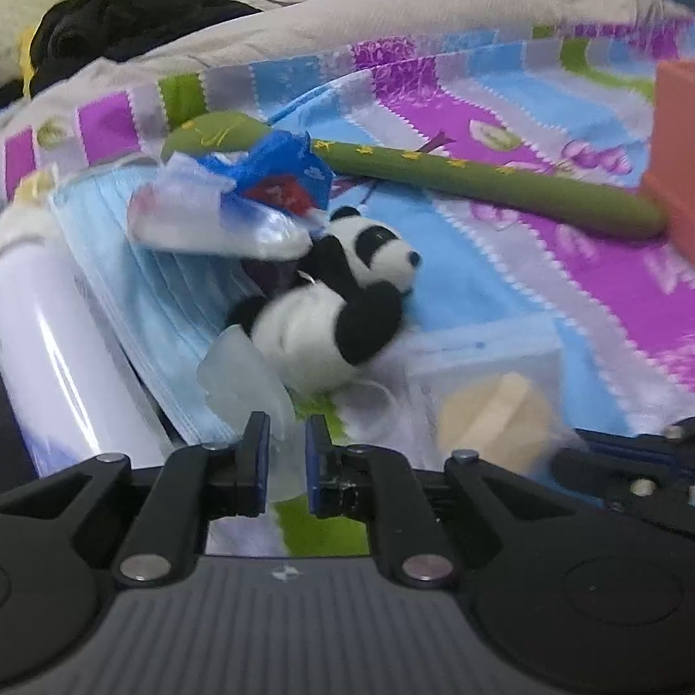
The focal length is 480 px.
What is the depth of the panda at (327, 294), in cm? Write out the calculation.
Actual size ≈ 6.2 cm
Opposite edges: (298, 263), (381, 350)
Apparent size = √((381 - 298)² + (350 - 263)²) = 120 px
Distance from the camera = focal length × actual size / apparent size = 480 × 6.2 / 120 = 24.8 cm
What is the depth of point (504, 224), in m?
0.310
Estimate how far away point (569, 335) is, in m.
0.229
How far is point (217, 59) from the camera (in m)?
0.501
